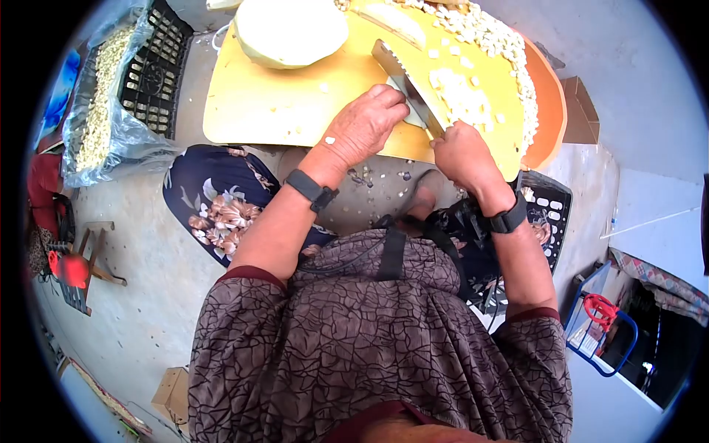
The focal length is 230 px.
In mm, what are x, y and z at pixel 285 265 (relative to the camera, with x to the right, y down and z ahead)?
(-109, 49, 265)

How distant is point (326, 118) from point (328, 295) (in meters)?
0.242

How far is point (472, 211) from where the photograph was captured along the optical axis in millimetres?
276

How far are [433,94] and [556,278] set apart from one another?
1489 millimetres

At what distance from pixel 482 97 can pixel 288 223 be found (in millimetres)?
394

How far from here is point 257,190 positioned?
276 millimetres

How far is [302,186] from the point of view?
26.1cm

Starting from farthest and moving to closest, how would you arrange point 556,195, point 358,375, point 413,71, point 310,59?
point 556,195 → point 413,71 → point 310,59 → point 358,375

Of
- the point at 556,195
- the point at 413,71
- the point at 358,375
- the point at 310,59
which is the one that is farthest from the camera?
the point at 556,195

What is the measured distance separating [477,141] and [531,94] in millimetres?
608

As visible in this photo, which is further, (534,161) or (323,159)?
(534,161)

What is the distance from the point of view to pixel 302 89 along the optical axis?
275 millimetres

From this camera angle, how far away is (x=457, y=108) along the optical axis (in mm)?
334

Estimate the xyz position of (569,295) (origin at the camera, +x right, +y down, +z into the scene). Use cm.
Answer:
(154.5, 54.6, 122.1)

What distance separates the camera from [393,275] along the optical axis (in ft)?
1.018

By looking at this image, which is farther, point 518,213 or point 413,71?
point 413,71

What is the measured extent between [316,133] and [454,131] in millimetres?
189

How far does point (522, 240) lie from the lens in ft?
0.735

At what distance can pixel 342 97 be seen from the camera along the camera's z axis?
0.295 m

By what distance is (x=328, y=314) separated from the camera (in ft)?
0.709

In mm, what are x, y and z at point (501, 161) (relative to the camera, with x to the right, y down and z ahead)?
(258, -131, 394)

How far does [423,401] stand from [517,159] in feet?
1.567

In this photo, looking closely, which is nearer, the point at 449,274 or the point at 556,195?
the point at 449,274
